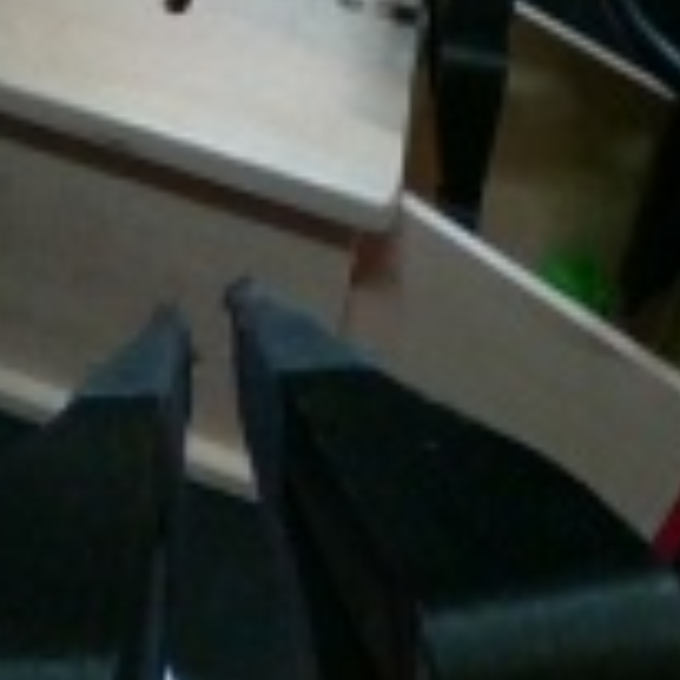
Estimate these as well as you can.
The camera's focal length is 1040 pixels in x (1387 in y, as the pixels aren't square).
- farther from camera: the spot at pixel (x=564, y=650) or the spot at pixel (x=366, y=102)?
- The spot at pixel (x=366, y=102).
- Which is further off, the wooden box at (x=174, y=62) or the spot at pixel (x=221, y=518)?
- The spot at pixel (x=221, y=518), it's more distant.
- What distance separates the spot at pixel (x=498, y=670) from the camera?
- It's about 7.6 centimeters away.
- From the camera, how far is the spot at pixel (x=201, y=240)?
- Roughly 32.3 centimeters.
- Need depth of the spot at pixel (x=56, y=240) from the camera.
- The camera is 33.3 centimeters from the spot at pixel (x=56, y=240).
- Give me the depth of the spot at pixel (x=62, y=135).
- Its depth is about 30.8 centimeters.
